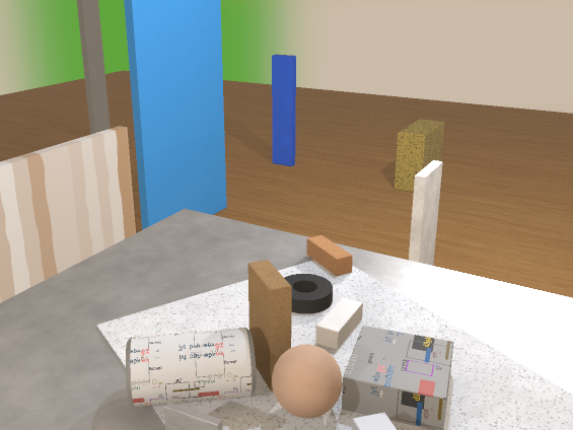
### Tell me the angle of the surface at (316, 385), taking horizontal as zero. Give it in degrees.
62

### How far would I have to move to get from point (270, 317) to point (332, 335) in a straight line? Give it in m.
0.122

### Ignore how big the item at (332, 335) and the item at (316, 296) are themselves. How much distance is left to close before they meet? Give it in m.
0.020

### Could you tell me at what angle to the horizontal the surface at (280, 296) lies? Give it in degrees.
90

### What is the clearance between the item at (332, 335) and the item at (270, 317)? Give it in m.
0.057

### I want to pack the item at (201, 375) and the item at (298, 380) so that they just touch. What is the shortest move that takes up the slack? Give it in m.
0.015

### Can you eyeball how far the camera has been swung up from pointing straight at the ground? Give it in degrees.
68

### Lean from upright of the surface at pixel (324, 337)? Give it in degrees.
0

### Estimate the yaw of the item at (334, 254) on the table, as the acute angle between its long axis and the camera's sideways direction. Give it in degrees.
61

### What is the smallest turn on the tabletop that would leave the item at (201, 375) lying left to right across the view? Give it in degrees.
10

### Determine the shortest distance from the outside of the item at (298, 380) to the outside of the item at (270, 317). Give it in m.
0.005

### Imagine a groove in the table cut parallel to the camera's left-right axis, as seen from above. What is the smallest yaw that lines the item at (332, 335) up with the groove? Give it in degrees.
62

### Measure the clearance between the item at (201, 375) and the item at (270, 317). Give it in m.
0.008

